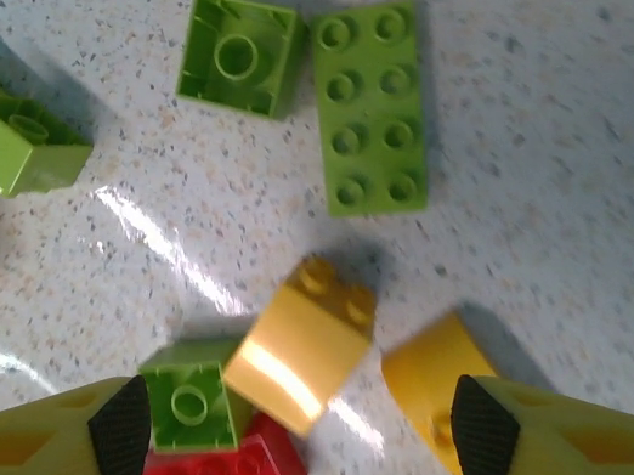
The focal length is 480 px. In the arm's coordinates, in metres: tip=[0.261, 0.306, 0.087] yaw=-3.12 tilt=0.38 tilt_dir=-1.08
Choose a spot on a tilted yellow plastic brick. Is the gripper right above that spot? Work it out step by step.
Tilted yellow plastic brick: pixel (298, 355)
Where the gripper would land: (327, 324)
Error right in the image: about -0.009 m
Error up in the image: about -0.010 m
Image right, in the arm's axes = (cos(yaw), sin(yaw)) = (cos(-3.12), sin(-3.12)) = (-1.000, -0.022)
Image up, in the arm's axes = (-sin(yaw), cos(yaw)) = (0.022, -1.000)
Move = error right * image right + error up * image up = -0.009 * (-1.000, -0.022) + (-0.010) * (0.022, -1.000) = (0.009, 0.010) m
Goal = tip + move = (0.261, 0.306) + (0.009, 0.010) = (0.270, 0.316) m
Length of the move = sqrt(0.009^2 + 0.010^2) = 0.013 m
Lined up (within 0.02 m)? 0.013 < 0.02, so yes
